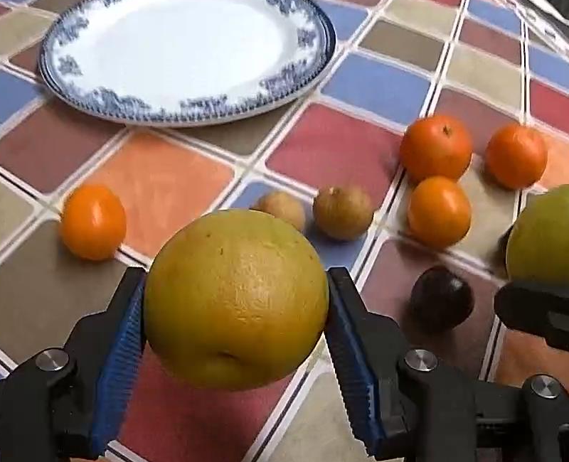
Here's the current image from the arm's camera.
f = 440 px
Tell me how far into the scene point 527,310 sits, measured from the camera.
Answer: In camera coordinates, point 527,310 has a depth of 5.1 inches.
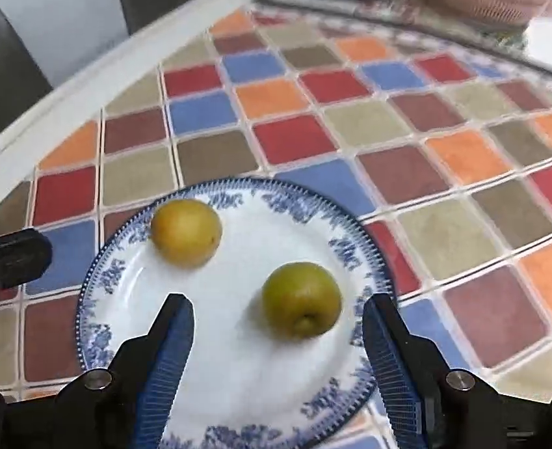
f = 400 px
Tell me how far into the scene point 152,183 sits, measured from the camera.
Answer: In camera coordinates, point 152,183 has a depth of 13.8 inches.
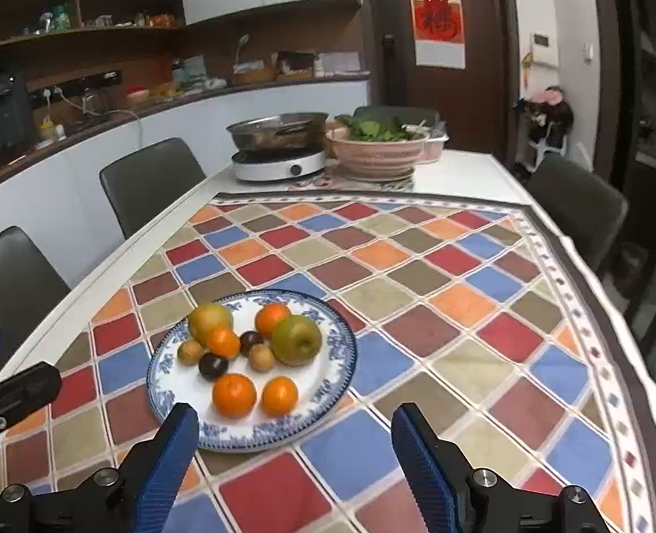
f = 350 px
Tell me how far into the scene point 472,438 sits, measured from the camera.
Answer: In camera coordinates, point 472,438 has a depth of 9.9 inches.
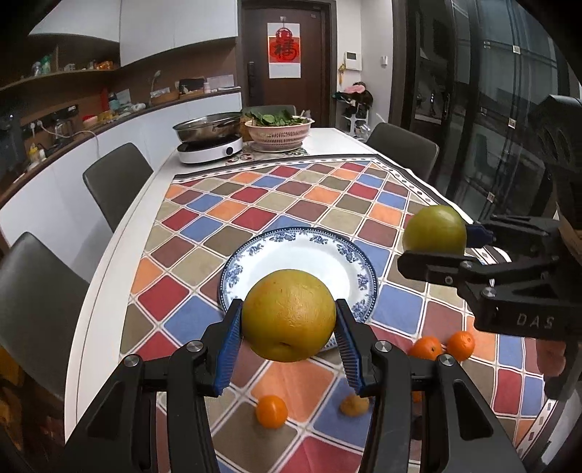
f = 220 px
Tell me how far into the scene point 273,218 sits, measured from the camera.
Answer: In camera coordinates, point 273,218 has a depth of 17.1 inches.
